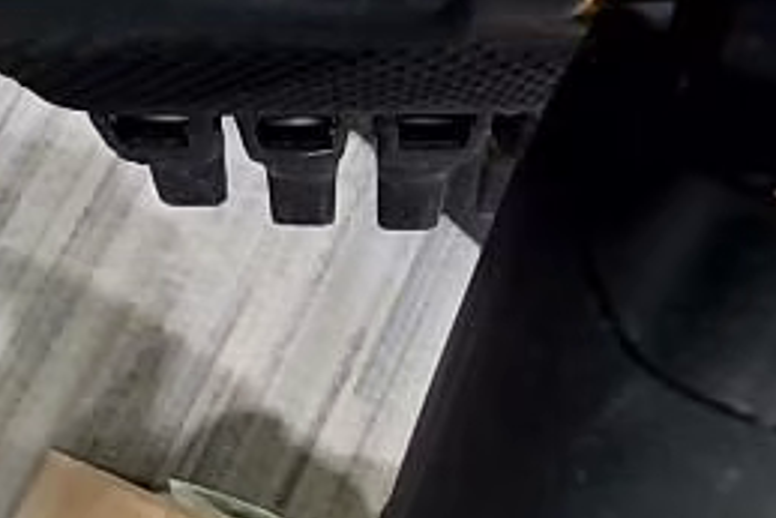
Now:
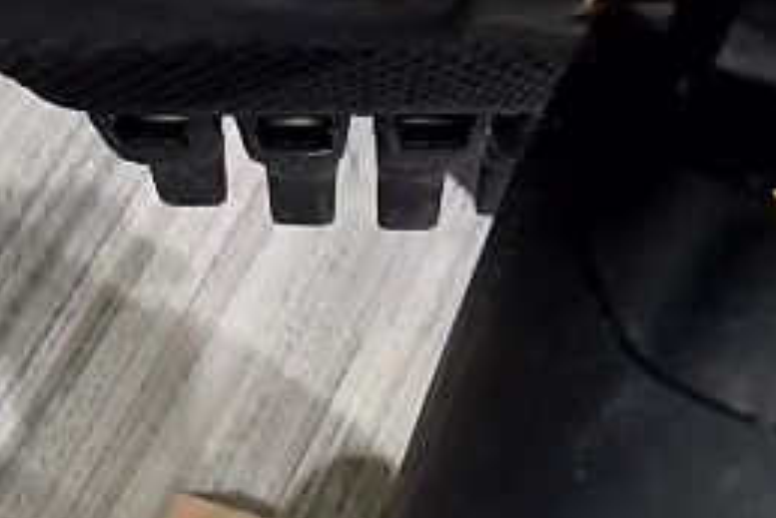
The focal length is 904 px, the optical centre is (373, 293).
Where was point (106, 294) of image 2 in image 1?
out of view
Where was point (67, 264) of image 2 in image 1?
out of view
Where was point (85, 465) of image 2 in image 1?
out of view
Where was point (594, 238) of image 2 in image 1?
on the gripper
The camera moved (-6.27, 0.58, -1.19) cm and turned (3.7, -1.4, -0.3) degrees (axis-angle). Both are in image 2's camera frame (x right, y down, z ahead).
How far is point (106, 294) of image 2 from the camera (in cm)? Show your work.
In image 1: out of view, so can't triangulate
Depth ~ 55.9 cm
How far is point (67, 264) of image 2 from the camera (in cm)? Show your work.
In image 1: out of view, so can't triangulate
Depth ~ 54.7 cm
